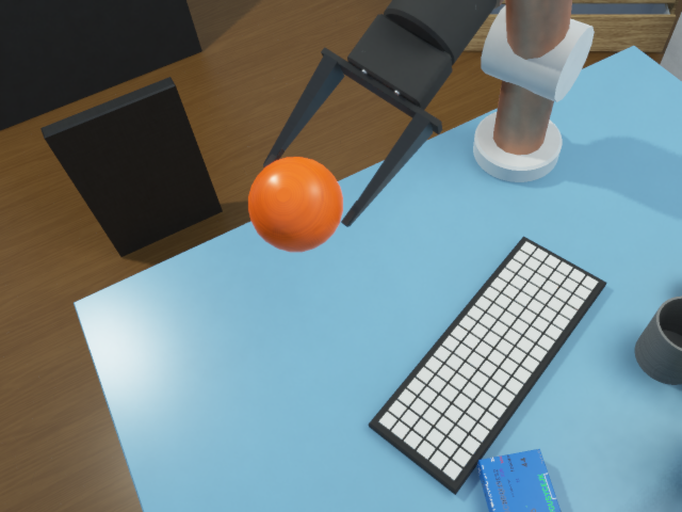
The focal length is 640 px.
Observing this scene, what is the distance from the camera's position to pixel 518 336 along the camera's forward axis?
2.737 feet

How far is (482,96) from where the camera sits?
2.15m

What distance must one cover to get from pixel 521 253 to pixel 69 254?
146.2cm

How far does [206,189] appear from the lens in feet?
6.06

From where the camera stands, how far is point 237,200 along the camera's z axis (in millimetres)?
1976

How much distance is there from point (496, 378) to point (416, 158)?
400mm

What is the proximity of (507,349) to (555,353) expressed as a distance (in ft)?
0.20

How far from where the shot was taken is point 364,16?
7.996ft

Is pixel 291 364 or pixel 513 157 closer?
pixel 291 364

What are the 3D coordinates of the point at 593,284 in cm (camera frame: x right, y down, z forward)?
(34.2, 3.8, 86.9)

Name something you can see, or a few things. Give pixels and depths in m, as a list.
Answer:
- keyboard (486,363): 0.817 m

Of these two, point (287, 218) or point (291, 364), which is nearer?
point (287, 218)

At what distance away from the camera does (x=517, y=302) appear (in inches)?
34.07

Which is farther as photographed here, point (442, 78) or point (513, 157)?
point (513, 157)

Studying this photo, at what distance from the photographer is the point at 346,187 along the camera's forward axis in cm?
102.2

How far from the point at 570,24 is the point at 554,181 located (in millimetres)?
255

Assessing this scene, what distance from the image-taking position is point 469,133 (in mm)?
1066

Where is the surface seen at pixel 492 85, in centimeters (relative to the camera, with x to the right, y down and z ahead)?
(51.5, -57.6, 217.0)
